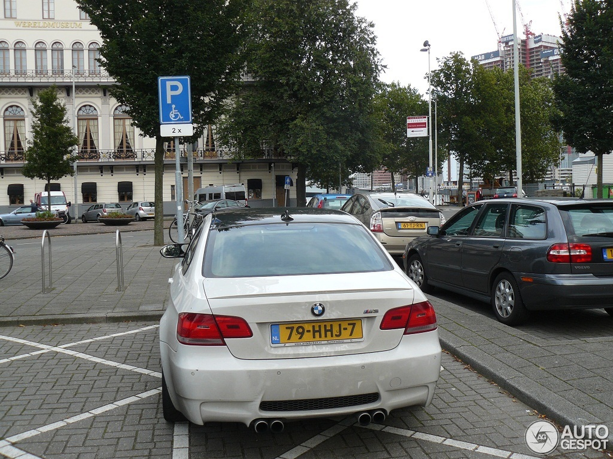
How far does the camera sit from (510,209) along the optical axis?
749 cm

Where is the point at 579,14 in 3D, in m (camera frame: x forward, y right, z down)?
(21.41, 9.52, -7.49)

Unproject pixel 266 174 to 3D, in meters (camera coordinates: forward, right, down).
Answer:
(54.09, -3.52, -4.86)

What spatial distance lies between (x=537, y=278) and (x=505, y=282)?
63 cm

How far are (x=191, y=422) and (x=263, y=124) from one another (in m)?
38.0

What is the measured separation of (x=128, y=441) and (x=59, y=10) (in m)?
54.6

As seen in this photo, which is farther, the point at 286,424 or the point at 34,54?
the point at 34,54

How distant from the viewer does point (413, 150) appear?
72.4m

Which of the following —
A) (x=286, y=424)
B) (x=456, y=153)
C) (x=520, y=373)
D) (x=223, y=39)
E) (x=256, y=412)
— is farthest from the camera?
(x=456, y=153)

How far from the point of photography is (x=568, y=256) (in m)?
6.46

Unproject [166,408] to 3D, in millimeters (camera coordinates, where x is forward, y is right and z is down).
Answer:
(4160, -950, 1214)

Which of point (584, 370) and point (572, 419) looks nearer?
point (572, 419)

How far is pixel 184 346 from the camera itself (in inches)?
141

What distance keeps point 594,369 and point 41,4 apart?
55475mm

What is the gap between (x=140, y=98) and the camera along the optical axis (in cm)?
1593

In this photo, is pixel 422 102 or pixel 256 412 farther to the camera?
pixel 422 102

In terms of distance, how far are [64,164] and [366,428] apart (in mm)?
36649

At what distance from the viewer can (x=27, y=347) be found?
6449mm

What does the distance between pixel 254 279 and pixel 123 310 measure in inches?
185

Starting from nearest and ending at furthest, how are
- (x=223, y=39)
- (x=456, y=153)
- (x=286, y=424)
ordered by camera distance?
(x=286, y=424), (x=223, y=39), (x=456, y=153)

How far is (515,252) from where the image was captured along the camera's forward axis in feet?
22.9

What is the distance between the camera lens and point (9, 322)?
7551mm

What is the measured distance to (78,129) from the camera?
51250 mm
